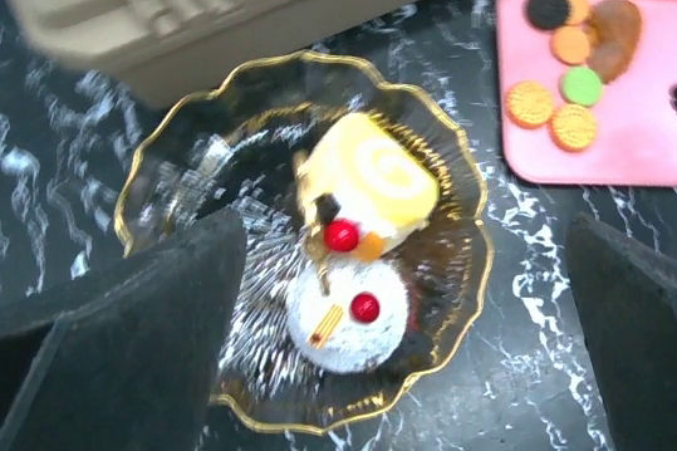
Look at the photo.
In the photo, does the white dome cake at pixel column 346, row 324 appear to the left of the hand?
yes

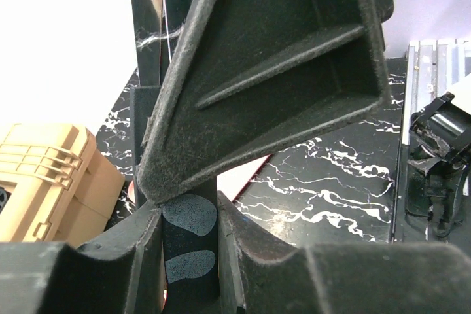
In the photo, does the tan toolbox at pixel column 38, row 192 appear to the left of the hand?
yes

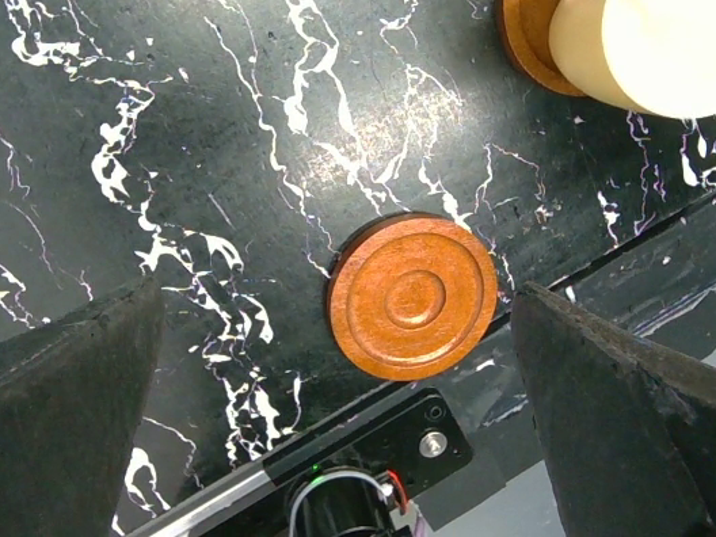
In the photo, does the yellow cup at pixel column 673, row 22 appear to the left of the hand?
no

